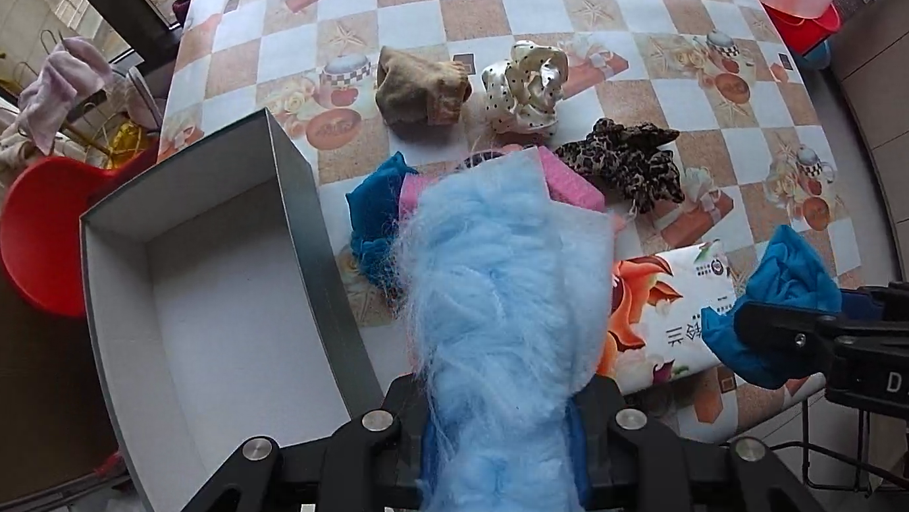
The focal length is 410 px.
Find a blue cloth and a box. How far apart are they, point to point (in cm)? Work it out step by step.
Blue cloth: pixel (374, 201), depth ≈ 26.3 cm
Box: pixel (224, 335), depth ≈ 28.0 cm
Offset across the image ≈ 18.5 cm
Depth offset = 28.0 - 26.3 = 1.7 cm
Distance = √(offset across the image² + depth offset²) = √(18.5² + 1.7²) = 18.6 cm
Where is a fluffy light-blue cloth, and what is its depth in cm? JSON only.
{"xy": [503, 269], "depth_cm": 8.9}
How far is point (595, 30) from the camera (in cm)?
37.7
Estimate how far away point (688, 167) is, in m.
0.356
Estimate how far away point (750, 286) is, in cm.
15.1
